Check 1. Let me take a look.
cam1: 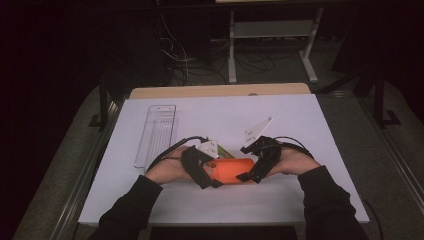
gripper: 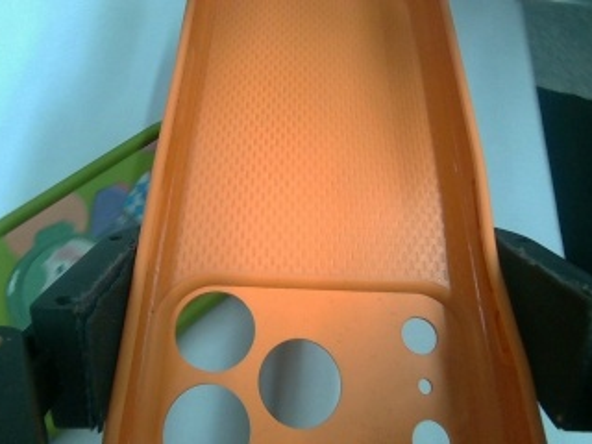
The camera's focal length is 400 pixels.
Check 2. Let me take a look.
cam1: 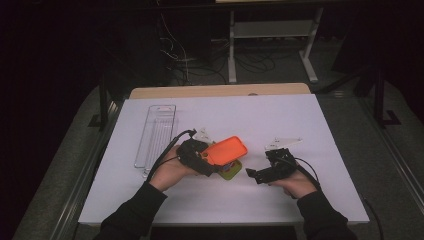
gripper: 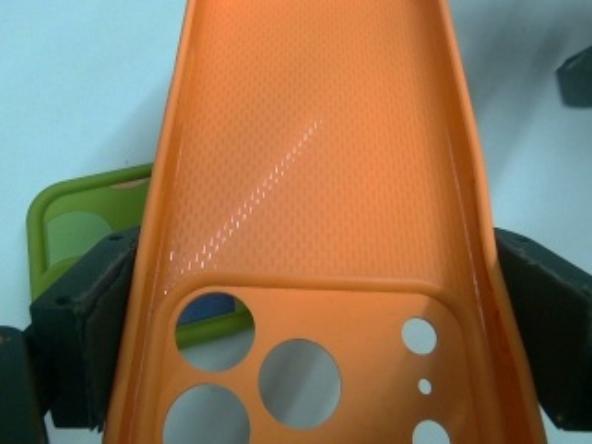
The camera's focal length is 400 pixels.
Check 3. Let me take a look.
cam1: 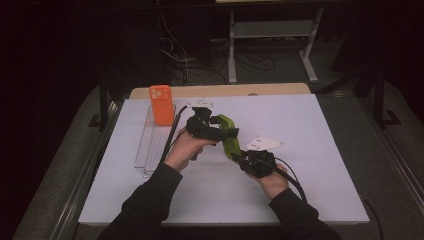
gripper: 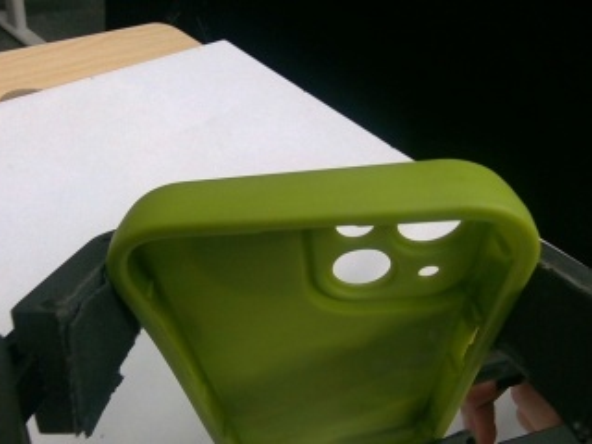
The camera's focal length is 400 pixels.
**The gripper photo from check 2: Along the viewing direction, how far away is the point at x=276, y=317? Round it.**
Looks like 8 centimeters.

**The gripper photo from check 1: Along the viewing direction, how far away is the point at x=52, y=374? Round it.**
Approximately 6 centimeters.

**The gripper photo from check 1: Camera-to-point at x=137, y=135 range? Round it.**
Estimated at 16 centimeters.

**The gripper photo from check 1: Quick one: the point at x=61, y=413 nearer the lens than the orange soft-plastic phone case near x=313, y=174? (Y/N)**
Y

